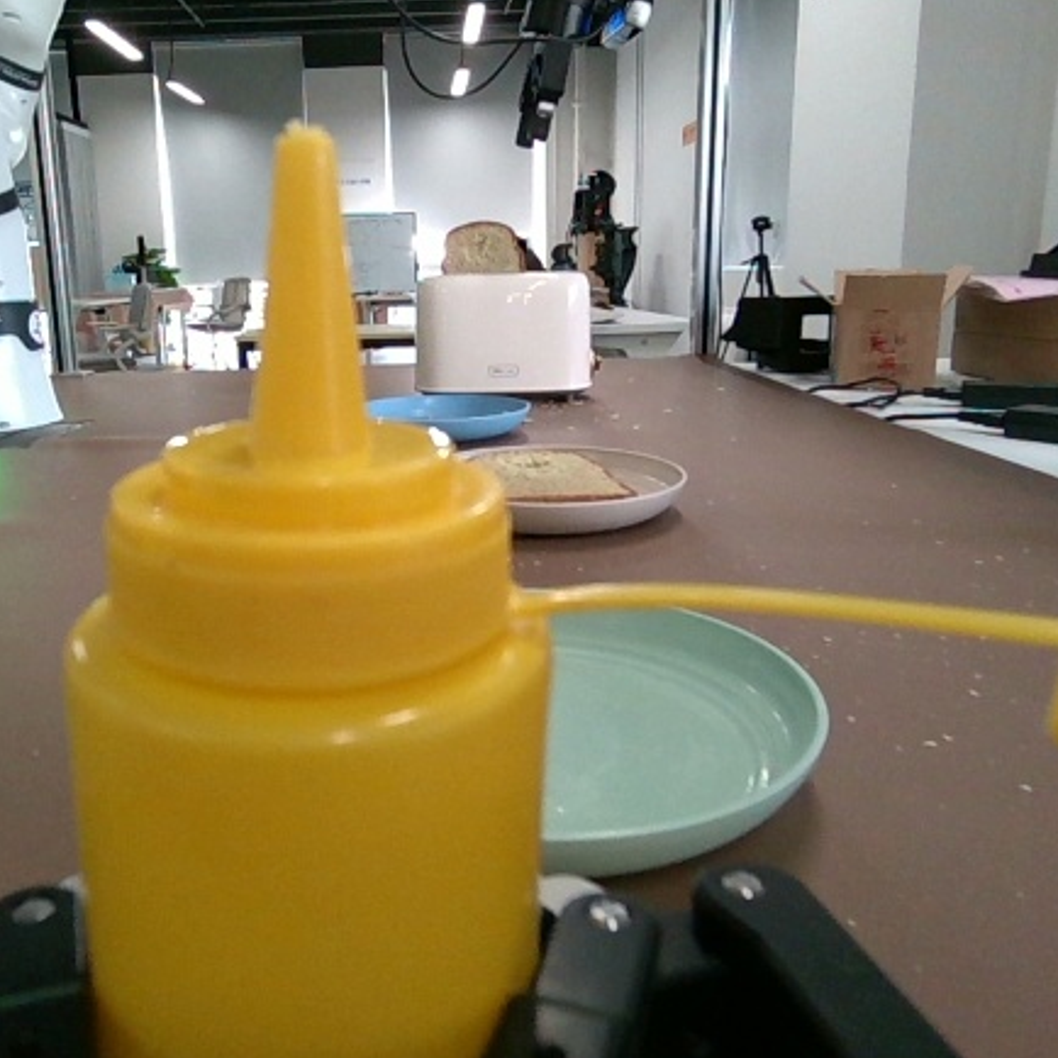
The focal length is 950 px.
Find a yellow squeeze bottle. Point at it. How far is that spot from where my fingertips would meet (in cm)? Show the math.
Where the fingertips would meet: at (354, 828), depth ≈ 16.4 cm
Yellow squeeze bottle: at (301, 752), depth ≈ 7.6 cm
Forward = object depth − fingertip depth = 7.6 − 16.4 = -8.8 cm
Right of the fingertips ≈ 0.2 cm
Down from the fingertips ≈ -3.8 cm
Distance = √(forward² + right² + down²) = √((-8.8)² + 0.2² + (-3.8)²) = 9.6 cm
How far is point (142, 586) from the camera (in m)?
0.080
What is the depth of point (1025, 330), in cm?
129.3
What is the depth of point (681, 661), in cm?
38.5
